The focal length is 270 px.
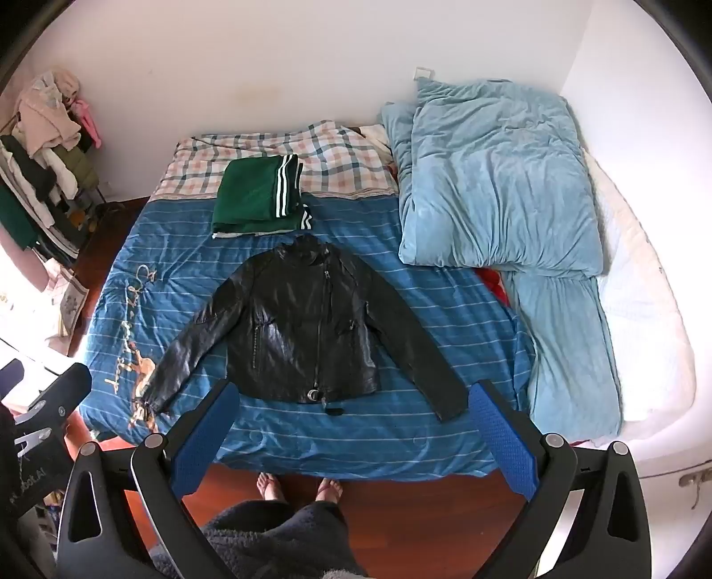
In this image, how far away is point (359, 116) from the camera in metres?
1.290

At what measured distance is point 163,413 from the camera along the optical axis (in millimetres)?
640

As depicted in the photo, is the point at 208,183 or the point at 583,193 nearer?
the point at 583,193

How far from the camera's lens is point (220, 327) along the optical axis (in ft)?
2.631

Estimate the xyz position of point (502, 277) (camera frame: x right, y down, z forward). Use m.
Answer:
(0.591, -0.103, 1.034)

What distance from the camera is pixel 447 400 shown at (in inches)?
29.57

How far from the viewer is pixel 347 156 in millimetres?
1179

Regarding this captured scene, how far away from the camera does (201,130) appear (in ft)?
3.989

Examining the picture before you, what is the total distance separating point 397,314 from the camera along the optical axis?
0.888 meters

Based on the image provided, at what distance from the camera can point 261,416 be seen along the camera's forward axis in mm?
699

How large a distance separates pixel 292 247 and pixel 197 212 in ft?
1.743

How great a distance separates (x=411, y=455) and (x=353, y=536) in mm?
697

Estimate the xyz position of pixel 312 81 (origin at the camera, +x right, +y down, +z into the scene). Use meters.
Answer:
(-0.260, -1.158, 1.068)

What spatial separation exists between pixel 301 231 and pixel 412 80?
3.363 ft

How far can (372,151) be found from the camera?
3.977ft

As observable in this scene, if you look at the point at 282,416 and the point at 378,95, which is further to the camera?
the point at 378,95

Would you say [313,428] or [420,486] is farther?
[420,486]

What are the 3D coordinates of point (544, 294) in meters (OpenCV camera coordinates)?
(0.724, -0.031, 0.909)

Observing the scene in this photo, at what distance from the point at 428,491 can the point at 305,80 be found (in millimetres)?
2142

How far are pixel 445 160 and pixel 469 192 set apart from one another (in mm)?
209

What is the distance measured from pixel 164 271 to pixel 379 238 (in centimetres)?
86.9
